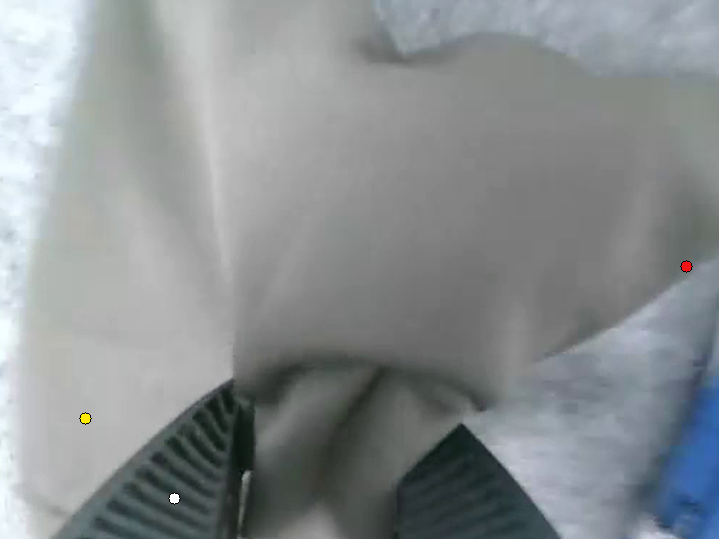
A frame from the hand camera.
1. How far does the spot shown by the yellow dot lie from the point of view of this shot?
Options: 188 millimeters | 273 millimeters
188 millimeters
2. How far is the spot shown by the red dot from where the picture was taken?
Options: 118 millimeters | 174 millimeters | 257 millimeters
174 millimeters
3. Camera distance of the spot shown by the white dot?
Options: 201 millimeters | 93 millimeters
93 millimeters
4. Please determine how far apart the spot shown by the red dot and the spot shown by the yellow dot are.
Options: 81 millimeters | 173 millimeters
173 millimeters
